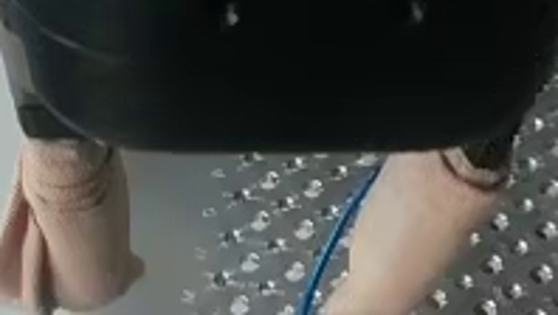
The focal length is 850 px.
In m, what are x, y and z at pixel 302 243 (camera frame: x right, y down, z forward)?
(0.011, 0.038, 0.376)

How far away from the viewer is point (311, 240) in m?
0.377

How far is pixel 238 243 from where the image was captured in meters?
0.376

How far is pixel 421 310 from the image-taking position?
14.31 inches

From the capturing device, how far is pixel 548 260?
374 mm

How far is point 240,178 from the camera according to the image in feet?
1.279

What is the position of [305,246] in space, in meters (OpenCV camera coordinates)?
(0.012, 0.039, 0.376)

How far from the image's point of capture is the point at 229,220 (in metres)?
0.381

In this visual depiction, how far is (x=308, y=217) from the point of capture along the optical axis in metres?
0.382

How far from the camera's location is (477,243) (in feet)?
1.236

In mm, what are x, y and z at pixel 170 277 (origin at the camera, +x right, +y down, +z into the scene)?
(-47, 52, 369)

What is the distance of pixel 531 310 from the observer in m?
0.364
